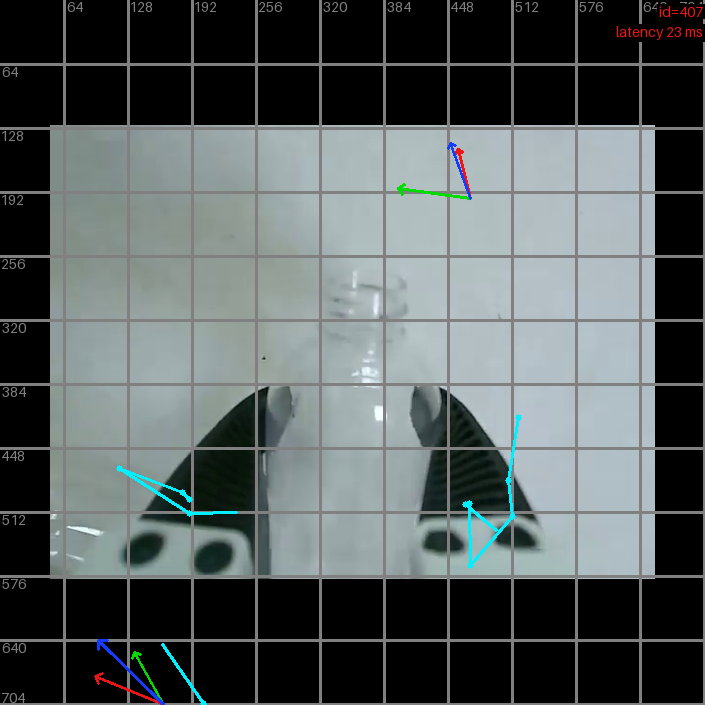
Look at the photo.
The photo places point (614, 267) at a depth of 168 mm.
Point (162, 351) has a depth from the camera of 161 mm.
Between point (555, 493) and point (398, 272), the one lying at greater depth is point (555, 493).
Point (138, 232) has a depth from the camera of 148 mm.
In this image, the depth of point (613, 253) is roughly 167 mm.
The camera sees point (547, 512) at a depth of 199 mm.
